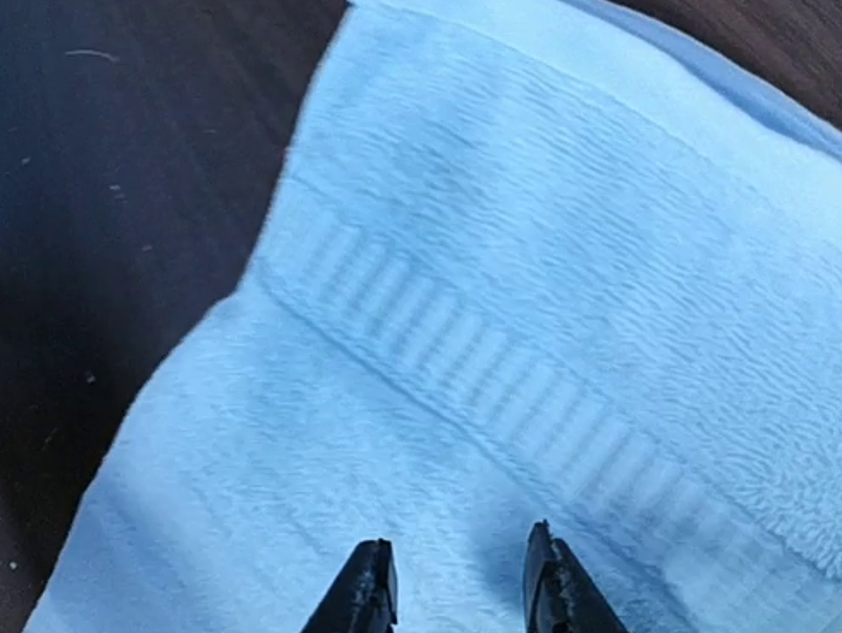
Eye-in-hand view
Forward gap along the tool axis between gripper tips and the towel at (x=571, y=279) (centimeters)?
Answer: 3.5cm
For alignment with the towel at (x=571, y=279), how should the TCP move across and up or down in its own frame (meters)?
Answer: right 0.021m; up 0.039m
